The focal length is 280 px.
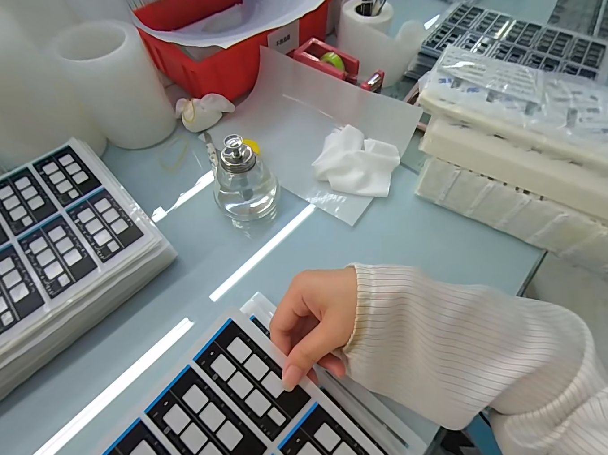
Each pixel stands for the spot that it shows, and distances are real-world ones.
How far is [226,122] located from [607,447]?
512 millimetres

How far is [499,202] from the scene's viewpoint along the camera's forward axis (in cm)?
32.1

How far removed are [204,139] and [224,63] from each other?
120 millimetres

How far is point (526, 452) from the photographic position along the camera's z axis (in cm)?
23.2

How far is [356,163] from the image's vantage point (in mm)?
382

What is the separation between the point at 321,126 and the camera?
0.420 m

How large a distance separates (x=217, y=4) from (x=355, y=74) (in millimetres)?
341

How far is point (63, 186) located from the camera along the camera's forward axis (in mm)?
329

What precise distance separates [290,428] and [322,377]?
0.171ft

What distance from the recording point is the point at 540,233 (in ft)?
1.059

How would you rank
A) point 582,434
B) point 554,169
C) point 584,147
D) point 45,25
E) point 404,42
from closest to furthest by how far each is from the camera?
point 582,434 → point 584,147 → point 554,169 → point 45,25 → point 404,42

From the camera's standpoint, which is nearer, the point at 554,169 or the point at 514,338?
the point at 514,338

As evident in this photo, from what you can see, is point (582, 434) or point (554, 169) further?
point (554, 169)

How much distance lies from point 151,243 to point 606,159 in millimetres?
432

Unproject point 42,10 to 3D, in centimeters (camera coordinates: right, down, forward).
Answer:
(-31.2, -26.0, 33.8)

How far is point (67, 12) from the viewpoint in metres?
0.357

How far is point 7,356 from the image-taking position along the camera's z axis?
0.821 ft

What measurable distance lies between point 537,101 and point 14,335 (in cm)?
52.5

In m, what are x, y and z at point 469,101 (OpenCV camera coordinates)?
(0.162, -0.123, 0.277)

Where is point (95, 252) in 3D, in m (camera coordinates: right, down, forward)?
(-0.211, 0.025, 0.286)

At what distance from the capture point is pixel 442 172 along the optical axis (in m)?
0.330

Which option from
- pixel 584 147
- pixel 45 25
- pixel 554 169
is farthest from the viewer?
pixel 45 25

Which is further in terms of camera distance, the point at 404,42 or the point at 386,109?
the point at 404,42
